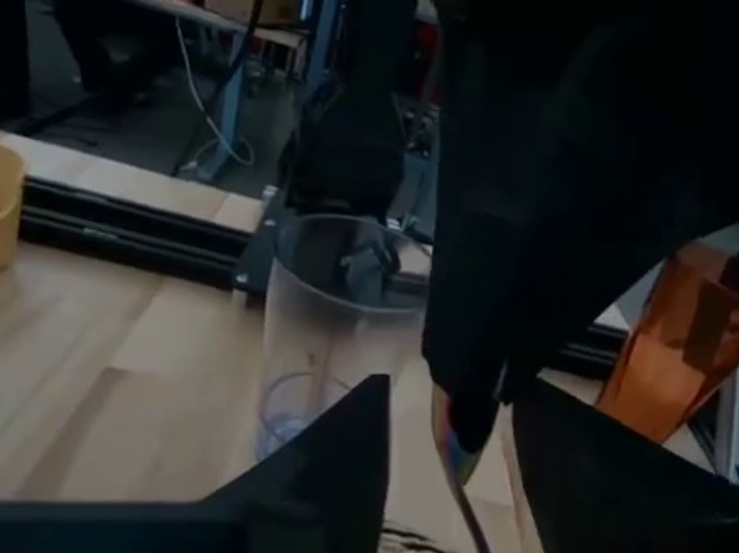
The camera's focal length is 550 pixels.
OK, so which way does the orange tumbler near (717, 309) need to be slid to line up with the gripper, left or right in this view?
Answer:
Left.
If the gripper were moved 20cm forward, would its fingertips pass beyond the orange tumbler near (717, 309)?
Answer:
No.
